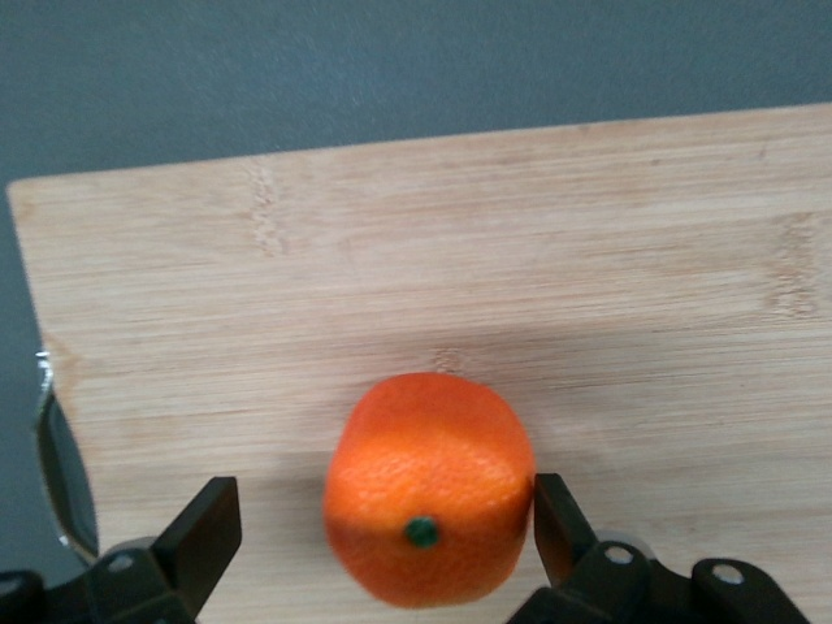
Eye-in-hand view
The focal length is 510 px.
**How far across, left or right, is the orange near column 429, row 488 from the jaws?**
Best guess: 0.013 m right.

